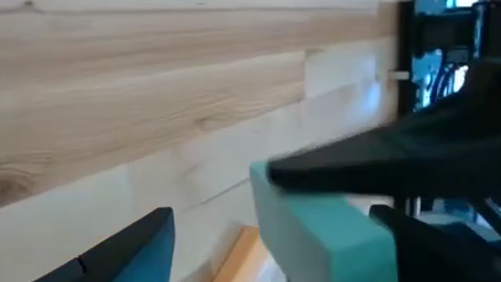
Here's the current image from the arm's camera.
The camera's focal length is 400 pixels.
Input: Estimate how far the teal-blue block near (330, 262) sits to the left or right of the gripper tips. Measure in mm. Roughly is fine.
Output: From here, 10 mm to the right.
